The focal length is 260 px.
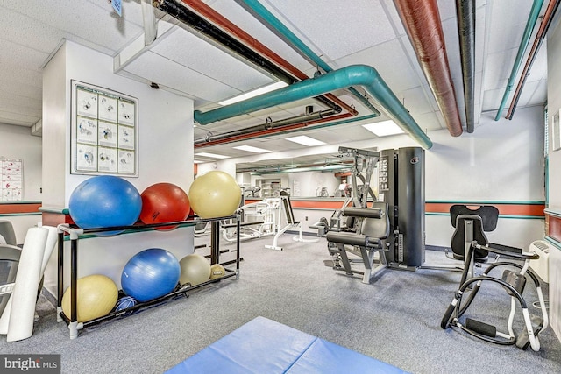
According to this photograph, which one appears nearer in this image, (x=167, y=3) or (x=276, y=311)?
(x=167, y=3)

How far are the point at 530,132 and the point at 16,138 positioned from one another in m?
9.86

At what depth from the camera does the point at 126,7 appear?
2.08m

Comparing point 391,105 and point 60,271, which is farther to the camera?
point 391,105

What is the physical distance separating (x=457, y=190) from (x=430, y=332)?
4181 mm

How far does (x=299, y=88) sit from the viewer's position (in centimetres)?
290

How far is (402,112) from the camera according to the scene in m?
3.41

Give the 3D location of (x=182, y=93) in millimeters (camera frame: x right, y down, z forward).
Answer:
(-1335, -1281, 3531)

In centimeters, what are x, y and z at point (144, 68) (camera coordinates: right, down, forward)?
(-149, -129, 282)

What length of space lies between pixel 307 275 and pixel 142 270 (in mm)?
2202

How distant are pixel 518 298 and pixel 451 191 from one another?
4.15 metres

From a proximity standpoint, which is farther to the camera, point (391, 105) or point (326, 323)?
point (391, 105)

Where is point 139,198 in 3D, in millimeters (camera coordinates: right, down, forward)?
(-1309, 106, 2406)

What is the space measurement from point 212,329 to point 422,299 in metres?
2.32

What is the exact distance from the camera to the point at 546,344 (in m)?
2.04

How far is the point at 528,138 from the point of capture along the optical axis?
4.72m

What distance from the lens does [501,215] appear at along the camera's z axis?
4961mm

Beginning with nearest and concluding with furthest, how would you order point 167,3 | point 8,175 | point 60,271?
point 167,3 < point 60,271 < point 8,175

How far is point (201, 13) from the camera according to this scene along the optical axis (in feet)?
6.13

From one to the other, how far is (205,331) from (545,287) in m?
4.16

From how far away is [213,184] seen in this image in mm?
2924

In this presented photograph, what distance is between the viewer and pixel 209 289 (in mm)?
3193

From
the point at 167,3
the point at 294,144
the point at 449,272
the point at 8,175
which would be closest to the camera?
the point at 167,3
